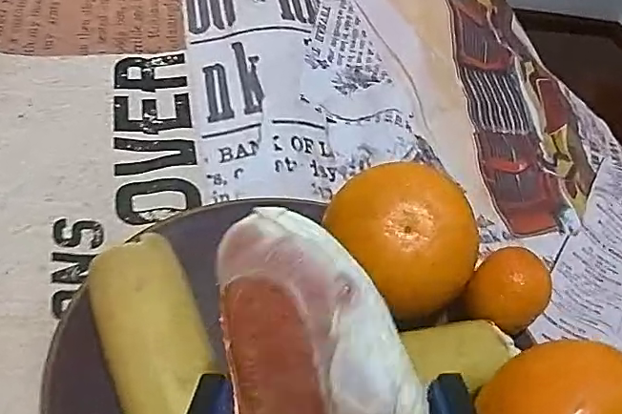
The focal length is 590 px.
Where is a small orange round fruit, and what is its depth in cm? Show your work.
Pixel: (405, 222)
Edges: (363, 170), (459, 293)
Size in the image = √((459 - 363)² + (293 - 170)²) = 156 px
True size ≈ 6.1 cm
Distance = focal length × true size / size in the image = 590 × 6.1 / 156 = 23.1 cm
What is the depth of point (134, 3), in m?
0.337
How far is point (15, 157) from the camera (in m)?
0.247
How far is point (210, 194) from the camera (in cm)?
27.3
